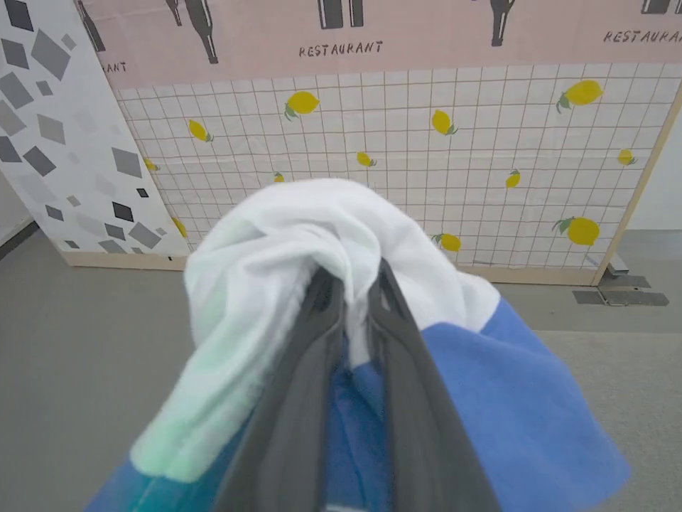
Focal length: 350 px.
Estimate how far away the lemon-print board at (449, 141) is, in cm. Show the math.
Actual size ~ 125.0 cm
Opposite edges: (137, 141), (659, 141)
Size in the image = 659 - 137 = 522 px
Depth = focal length * actual size / size in the image = 350 * 125.0 / 522 = 83.8 cm
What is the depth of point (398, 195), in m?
0.908
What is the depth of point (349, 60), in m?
0.730
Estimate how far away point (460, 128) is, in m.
0.787
